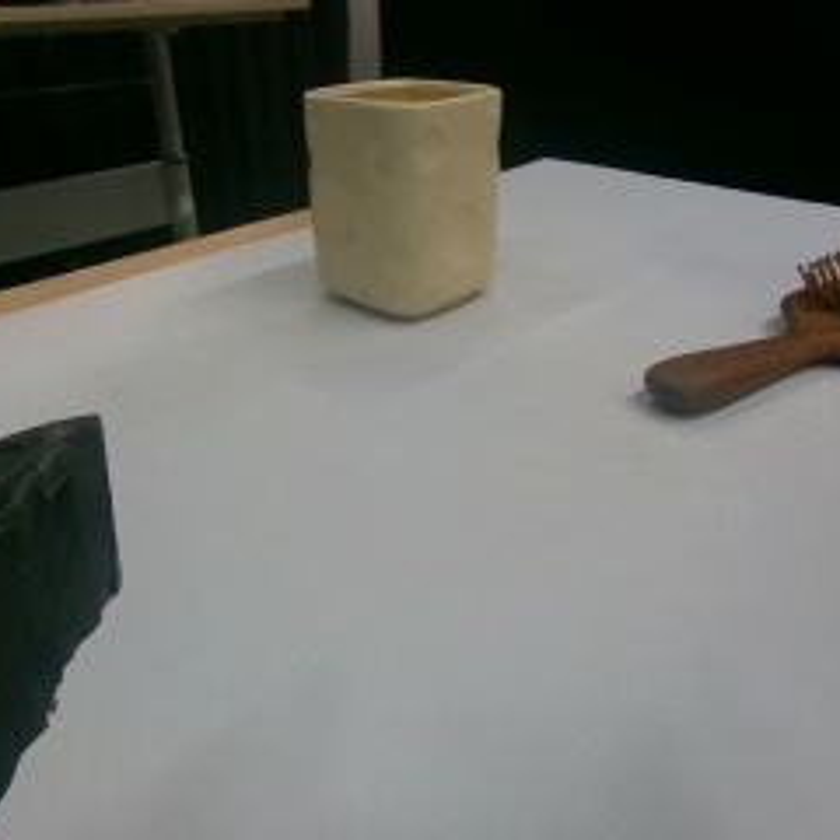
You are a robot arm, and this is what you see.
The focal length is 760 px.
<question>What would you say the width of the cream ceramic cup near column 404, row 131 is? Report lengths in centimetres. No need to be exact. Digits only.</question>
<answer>10</answer>
